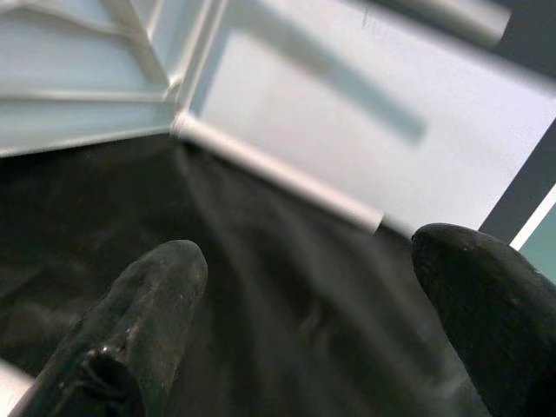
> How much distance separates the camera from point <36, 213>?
Its depth is about 25.8 centimetres.
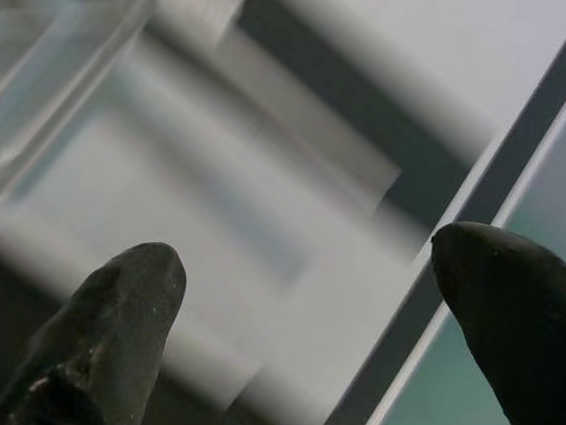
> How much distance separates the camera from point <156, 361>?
Its depth is about 9.0 centimetres.
